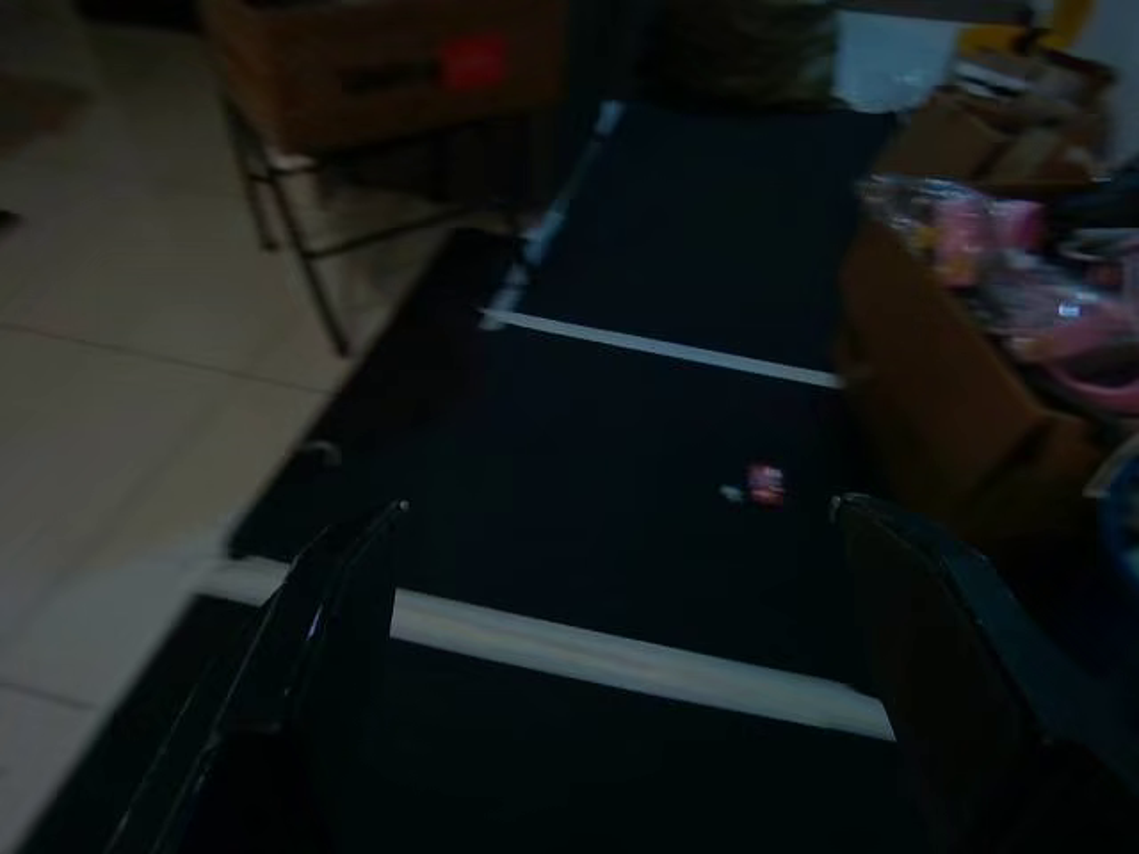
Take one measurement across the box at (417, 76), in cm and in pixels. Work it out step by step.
Real size ~ 48.0 cm
Endpoints: (221, 76), (561, 76)
Size in pixels = 561 - 221 = 340 px
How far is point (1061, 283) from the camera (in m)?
0.851
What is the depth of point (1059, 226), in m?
0.951
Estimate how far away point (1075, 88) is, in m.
1.250
